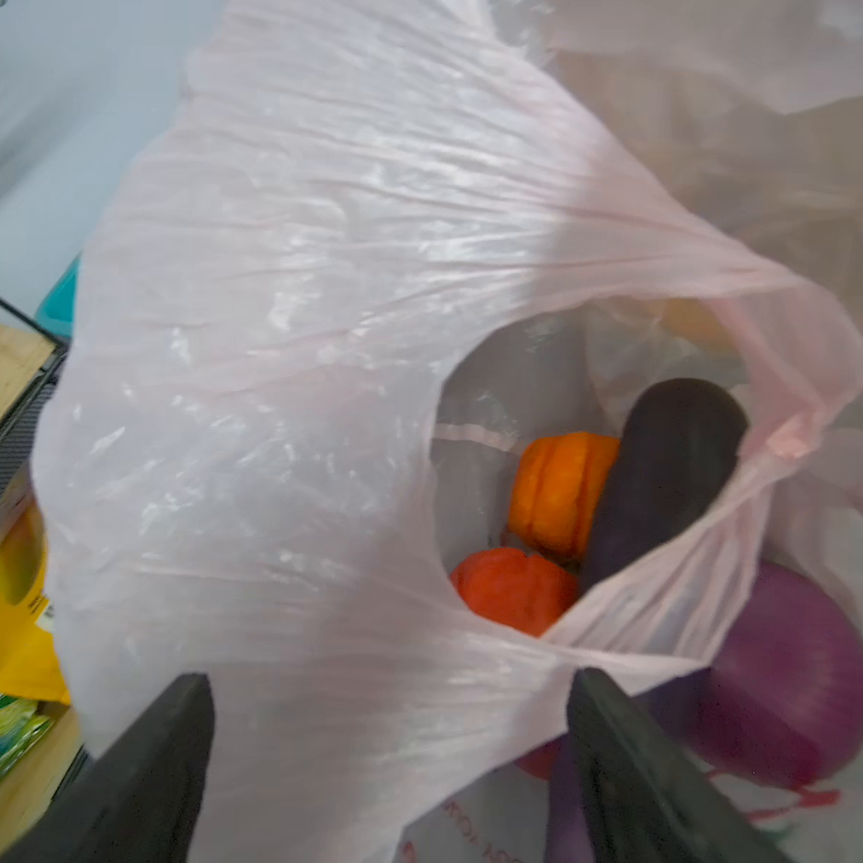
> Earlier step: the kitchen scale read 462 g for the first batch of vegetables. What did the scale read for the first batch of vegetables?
The scale read 462 g for the first batch.
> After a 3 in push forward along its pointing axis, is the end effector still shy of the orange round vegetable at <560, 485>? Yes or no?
Yes.
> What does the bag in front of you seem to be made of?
Thin, translucent plastic
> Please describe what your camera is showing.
A crinkled whitish plastic bag fills much of the view, with an orange and a red ribbed vegetable and a long dark purple one visible through its opening, a rounded purple item to the right, and two dark gripper fingers at the bottom.
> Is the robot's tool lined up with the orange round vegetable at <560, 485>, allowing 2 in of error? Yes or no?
No.
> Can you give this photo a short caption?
Colourful vegetables peek out through the opening of a white plastic bag.
